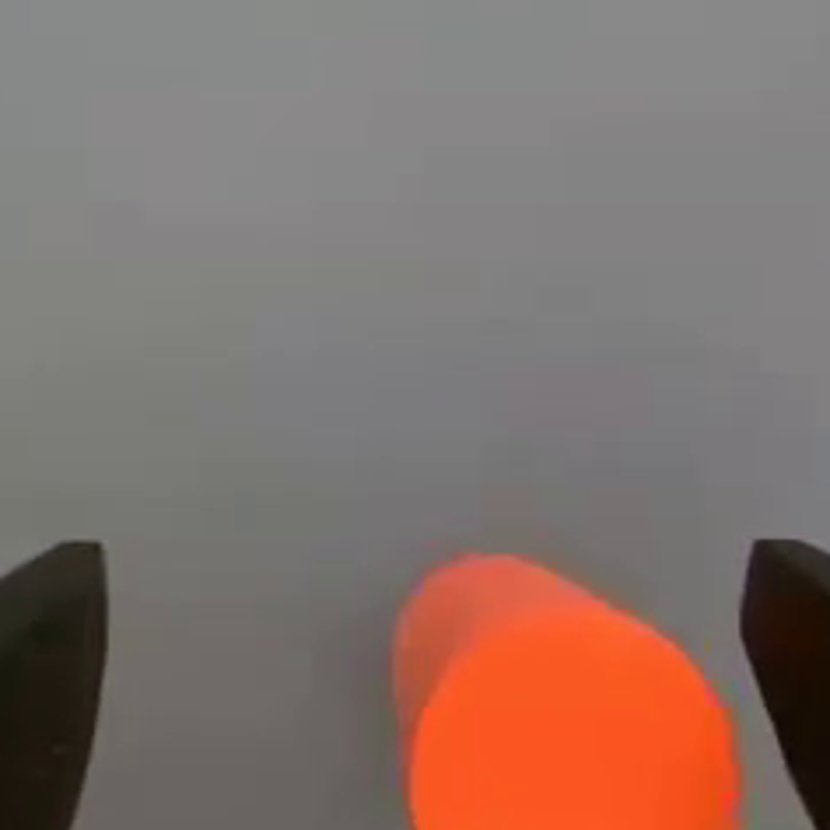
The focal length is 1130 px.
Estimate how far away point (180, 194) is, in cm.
16.0
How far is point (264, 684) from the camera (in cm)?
15.4
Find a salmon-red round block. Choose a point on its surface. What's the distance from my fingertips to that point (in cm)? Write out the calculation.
Where the fingertips would meet: at (427, 583), depth: about 10.9 cm
Salmon-red round block: at (569, 754), depth: about 9.0 cm
Forward = object depth - fingertip depth = 9.0 - 10.9 = -1.9 cm
Right of the fingertips: about 1.0 cm
Down from the fingertips: about 1.1 cm
Straight-line distance = sqrt(forward^2 + right^2 + down^2) = sqrt((-1.9)^2 + 1.0^2 + 1.1^2) = 2.4 cm
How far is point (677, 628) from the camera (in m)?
0.153
